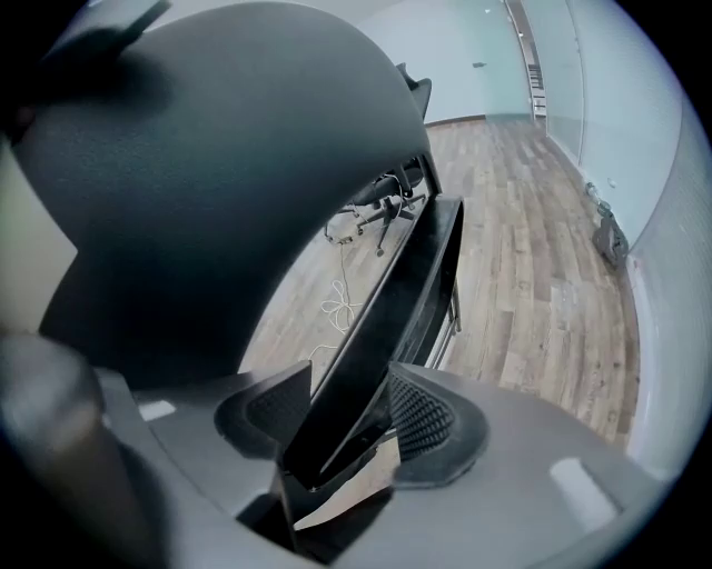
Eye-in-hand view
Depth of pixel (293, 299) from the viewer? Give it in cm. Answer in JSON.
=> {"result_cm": 151.8}
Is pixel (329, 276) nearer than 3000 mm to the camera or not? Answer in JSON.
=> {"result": true}
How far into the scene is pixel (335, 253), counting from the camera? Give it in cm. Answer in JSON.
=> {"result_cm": 157.0}
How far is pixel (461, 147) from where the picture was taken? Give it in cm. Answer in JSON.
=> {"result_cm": 164.5}
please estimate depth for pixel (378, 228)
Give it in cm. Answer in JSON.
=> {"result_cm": 146.4}
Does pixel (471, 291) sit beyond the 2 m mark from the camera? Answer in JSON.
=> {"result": false}
